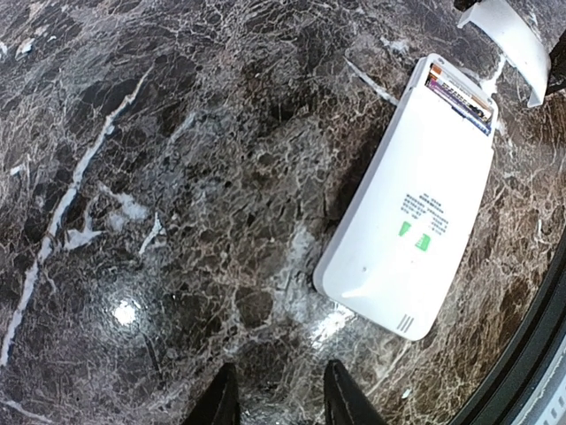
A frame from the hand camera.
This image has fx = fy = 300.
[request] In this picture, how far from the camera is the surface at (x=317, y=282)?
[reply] It's 11.2 centimeters away.
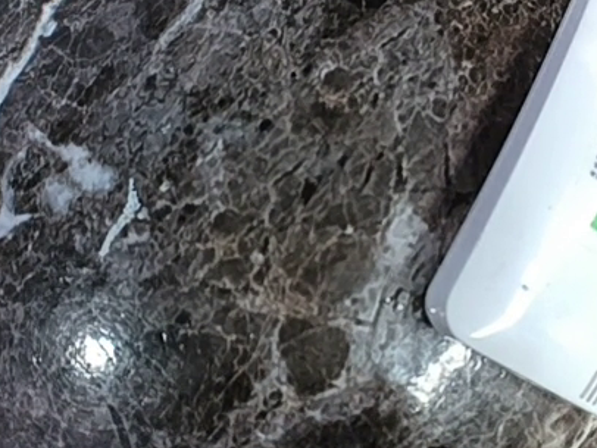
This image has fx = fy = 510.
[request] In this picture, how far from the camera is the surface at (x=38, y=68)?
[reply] It's 11.0 centimeters away.
